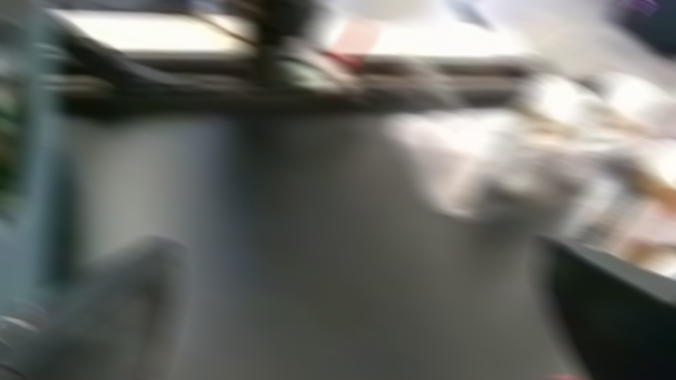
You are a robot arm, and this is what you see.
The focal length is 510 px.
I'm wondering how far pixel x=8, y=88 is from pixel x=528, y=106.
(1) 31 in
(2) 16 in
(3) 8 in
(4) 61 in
2
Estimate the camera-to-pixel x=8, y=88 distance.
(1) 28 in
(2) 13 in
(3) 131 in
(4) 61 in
2
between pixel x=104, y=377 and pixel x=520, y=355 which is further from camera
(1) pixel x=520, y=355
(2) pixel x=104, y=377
1
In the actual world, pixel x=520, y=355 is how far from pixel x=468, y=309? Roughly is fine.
2 in
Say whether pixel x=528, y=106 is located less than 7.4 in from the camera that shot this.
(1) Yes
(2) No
2
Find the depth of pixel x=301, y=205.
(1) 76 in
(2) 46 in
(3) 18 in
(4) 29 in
3
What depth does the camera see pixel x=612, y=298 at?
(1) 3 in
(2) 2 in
1
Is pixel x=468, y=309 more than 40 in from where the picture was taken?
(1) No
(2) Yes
1
